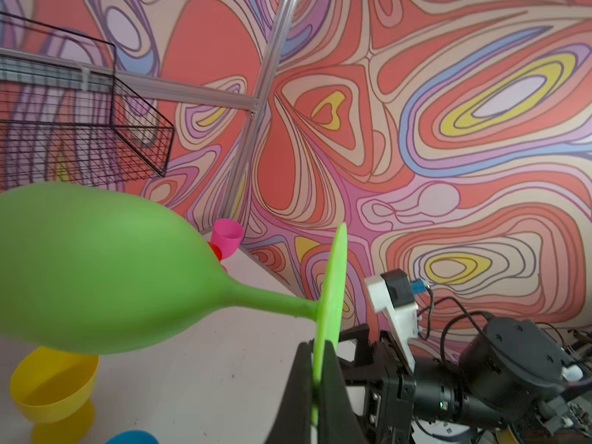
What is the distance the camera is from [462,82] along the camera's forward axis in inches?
20.62

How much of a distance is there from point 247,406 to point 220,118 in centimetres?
68.1

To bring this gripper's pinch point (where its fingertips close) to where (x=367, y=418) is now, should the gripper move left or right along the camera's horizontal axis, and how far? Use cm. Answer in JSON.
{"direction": "right", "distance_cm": 6.4}

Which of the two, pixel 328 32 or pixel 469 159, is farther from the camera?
pixel 328 32

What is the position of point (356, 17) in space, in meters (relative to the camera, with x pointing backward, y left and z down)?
(-0.591, -0.150, -0.466)

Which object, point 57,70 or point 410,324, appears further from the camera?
point 57,70

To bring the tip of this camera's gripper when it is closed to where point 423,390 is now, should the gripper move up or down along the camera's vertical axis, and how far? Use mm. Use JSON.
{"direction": "down", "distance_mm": 111}

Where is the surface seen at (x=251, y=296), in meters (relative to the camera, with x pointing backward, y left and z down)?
(-0.118, 0.020, 0.032)

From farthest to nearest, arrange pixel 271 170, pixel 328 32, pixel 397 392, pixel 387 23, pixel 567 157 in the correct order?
pixel 271 170 > pixel 328 32 > pixel 387 23 > pixel 567 157 > pixel 397 392

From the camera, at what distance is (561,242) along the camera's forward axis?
0.52 metres

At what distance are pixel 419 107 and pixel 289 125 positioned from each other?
0.36 m

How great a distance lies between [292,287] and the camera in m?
0.94

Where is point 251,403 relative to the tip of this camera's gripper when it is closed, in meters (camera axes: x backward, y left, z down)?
(-0.464, 0.100, 0.322)

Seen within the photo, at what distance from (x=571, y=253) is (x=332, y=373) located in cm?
73.9

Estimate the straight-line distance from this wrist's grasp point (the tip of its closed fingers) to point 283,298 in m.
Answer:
0.03

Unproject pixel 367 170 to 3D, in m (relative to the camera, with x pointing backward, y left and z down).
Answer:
(-0.674, -0.199, -0.134)

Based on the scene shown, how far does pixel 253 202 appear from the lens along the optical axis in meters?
0.91

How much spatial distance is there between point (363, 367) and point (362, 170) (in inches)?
20.67

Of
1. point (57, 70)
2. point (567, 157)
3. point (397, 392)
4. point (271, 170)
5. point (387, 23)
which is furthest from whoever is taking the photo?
point (271, 170)

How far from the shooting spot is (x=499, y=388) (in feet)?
0.70

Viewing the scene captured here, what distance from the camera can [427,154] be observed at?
59.4 cm

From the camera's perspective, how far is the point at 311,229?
32.19 inches

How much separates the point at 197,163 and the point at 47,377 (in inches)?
20.66

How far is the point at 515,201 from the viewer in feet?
1.76

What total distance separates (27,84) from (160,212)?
46.0 centimetres

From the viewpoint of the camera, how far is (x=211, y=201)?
0.89 m

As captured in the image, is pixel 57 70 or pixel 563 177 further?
pixel 563 177
